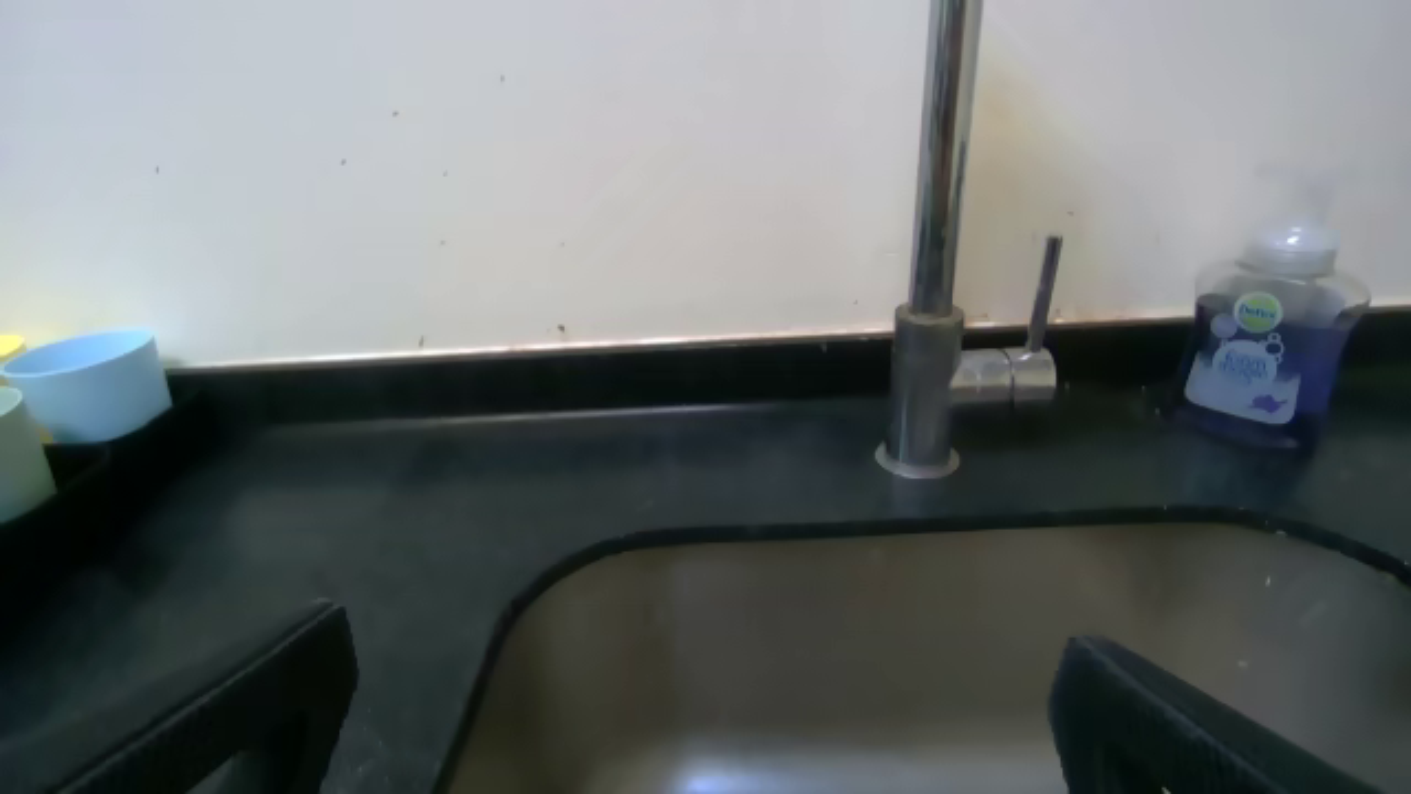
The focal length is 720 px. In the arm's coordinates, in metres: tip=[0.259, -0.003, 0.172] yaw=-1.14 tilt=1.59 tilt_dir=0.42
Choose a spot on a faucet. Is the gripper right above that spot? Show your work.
Faucet: pixel (942, 378)
Where the gripper would land: below the image
Offset right in the image ≈ 0.123 m
Offset up in the image ≈ 0.309 m
Image right, in the arm's axes = (cos(yaw), sin(yaw)) = (cos(-1.14), sin(-1.14)) = (0.418, -0.909)
Image up, in the arm's axes = (-sin(yaw), cos(yaw)) = (0.909, 0.418)
Move = offset right · image right + offset up · image up = 0.123 · (0.418, -0.909) + 0.309 · (0.909, 0.418) = (0.332, 0.017) m
Target = tip + move = (0.259, -0.003) + (0.332, 0.017) = (0.591, 0.014) m
Length of the move = √(0.332² + 0.017²) = 0.332 m
Lined up (within 0.02 m)? 0.332 ≥ 0.02, so no
